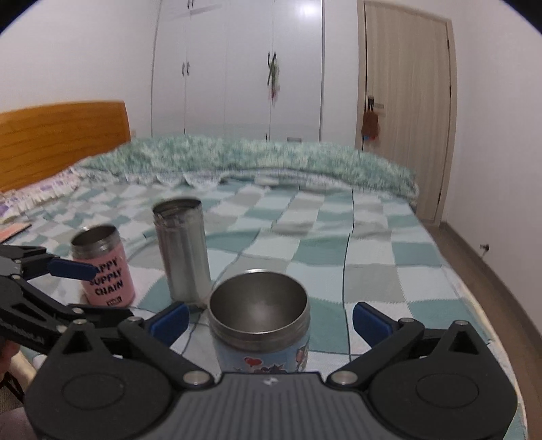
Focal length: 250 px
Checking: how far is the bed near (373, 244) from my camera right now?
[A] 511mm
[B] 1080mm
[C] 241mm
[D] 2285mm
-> [A]
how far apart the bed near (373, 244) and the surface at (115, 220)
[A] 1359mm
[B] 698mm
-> [B]
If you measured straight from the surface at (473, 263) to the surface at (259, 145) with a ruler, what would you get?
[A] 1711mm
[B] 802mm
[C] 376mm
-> [A]
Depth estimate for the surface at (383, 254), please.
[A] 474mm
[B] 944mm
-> [A]
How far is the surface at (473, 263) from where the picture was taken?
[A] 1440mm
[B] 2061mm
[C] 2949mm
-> [A]
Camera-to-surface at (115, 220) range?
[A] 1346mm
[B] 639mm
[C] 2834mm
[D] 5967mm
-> [B]
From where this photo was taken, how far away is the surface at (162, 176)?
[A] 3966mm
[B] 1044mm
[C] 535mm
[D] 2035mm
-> [B]
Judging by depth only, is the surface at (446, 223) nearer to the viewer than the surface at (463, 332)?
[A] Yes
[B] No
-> [B]
